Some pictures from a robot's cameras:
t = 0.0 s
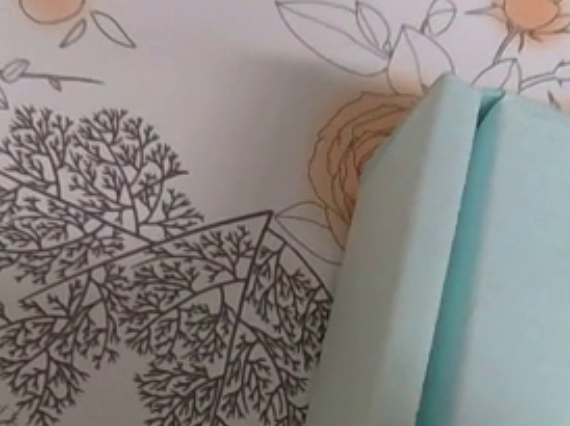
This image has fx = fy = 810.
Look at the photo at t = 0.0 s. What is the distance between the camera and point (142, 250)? It's about 147mm away.
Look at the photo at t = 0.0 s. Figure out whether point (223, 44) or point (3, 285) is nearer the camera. It looks like point (3, 285) is nearer.
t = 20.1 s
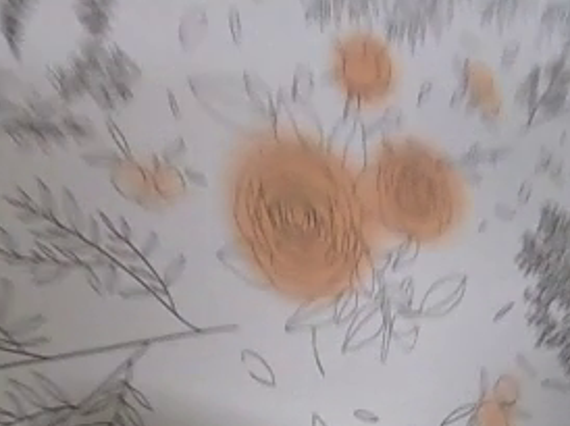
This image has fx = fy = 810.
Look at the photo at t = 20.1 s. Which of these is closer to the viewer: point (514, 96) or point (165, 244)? Pretty sure it's point (165, 244).
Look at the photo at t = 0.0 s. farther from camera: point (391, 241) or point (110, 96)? Point (110, 96) is farther.
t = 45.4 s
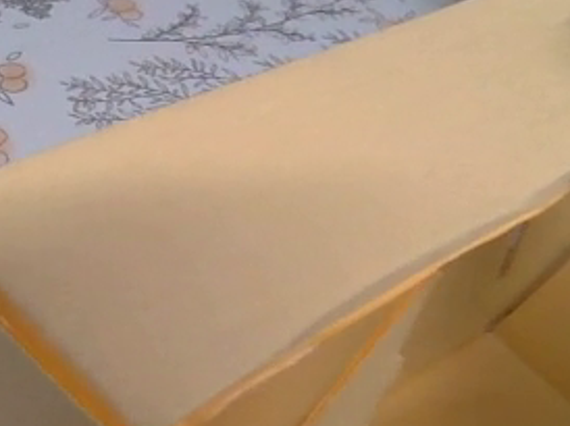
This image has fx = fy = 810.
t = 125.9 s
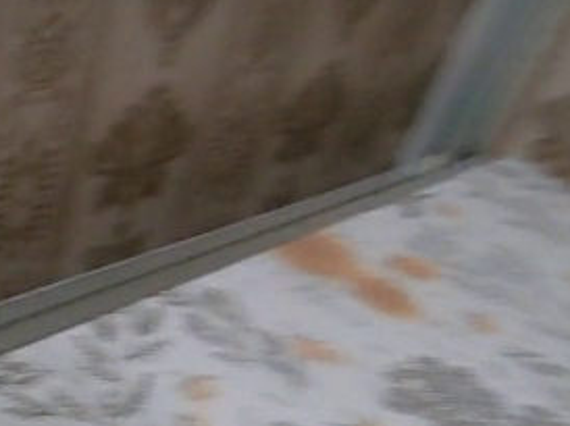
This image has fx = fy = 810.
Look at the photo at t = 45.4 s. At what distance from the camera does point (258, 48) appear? 310mm from the camera.
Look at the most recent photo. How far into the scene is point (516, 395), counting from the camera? About 364mm.
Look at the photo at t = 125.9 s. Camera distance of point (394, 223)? That's 465mm.
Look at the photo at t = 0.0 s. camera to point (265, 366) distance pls It's about 146mm away.
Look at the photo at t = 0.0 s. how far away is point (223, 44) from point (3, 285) Around 66mm.
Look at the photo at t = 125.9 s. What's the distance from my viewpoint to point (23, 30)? 301mm or so.
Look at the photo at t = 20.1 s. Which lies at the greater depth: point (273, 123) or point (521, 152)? point (521, 152)
